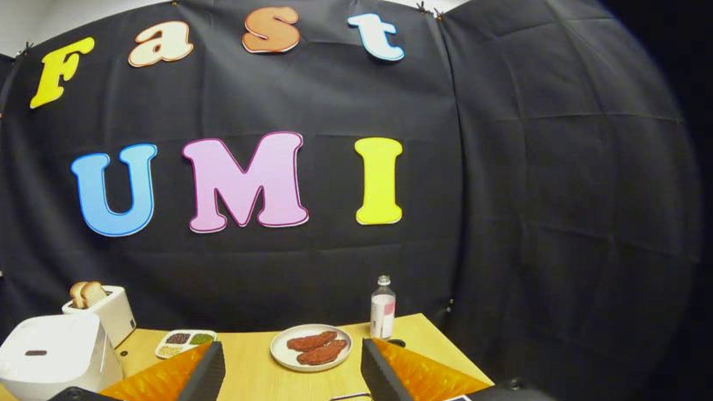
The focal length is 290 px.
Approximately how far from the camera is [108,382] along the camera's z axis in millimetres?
224

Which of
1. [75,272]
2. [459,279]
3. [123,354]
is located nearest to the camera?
[123,354]

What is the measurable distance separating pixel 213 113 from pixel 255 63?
0.793ft

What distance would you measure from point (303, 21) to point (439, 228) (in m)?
1.010

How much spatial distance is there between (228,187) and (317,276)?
0.418 m

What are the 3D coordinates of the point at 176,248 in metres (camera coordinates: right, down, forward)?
(-0.532, 0.159, 0.694)

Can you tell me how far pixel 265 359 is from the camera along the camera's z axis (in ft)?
1.800

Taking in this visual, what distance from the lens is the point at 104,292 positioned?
50.0cm

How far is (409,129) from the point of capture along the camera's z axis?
977mm

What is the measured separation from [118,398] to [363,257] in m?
0.874

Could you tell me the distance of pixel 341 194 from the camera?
875 millimetres

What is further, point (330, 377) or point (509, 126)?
point (509, 126)

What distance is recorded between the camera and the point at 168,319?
0.675m

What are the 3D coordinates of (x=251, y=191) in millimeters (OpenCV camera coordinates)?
(-304, -32, 775)

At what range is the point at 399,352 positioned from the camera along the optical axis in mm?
117

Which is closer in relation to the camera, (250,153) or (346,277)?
(250,153)

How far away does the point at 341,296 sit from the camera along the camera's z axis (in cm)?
87.6

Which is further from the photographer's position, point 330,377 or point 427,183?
point 427,183

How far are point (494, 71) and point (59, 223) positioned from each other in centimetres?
168.7

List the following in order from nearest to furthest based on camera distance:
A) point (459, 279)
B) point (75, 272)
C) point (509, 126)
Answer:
point (75, 272)
point (509, 126)
point (459, 279)

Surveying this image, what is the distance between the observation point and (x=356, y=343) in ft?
2.106

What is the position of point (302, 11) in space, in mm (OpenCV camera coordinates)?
(-143, -835, 830)

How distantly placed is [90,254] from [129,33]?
91.9 centimetres
